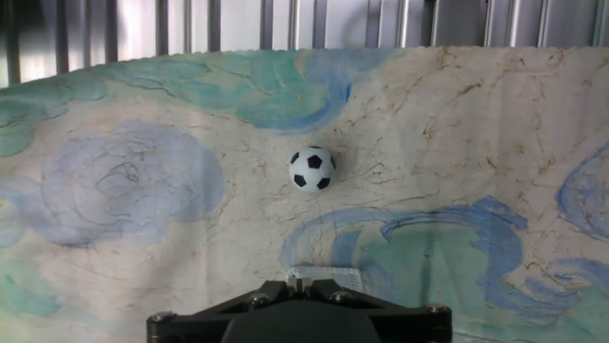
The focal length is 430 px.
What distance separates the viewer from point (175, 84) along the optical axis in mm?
327

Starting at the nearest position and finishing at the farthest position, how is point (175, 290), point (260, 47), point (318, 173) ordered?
point (318, 173)
point (260, 47)
point (175, 290)

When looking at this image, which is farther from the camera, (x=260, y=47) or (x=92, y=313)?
(x=92, y=313)

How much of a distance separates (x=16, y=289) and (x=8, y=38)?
0.670 feet

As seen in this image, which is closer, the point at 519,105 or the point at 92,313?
the point at 519,105

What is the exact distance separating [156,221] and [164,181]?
0.034m

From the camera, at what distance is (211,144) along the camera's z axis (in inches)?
13.11

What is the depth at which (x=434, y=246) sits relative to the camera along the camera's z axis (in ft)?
1.111

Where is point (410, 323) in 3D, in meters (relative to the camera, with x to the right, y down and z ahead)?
(0.028, 0.042, 0.116)

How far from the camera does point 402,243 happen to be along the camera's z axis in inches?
13.38

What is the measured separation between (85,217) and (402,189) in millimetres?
254

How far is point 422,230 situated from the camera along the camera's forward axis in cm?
33.7

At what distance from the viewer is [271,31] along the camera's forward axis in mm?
321

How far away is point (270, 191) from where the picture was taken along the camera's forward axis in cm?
33.8

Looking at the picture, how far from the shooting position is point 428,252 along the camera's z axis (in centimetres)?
34.0

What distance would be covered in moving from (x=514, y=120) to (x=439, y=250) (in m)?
0.113

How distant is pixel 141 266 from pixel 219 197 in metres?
0.088

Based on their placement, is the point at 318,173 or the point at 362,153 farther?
the point at 362,153

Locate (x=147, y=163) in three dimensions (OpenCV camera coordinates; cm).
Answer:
(-12.6, -0.3, 33.8)

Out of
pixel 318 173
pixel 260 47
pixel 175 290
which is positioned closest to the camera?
pixel 318 173

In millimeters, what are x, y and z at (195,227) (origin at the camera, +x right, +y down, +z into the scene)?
(-89, 48, 345)

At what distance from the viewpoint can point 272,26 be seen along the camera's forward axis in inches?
12.59

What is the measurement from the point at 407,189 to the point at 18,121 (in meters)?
0.303
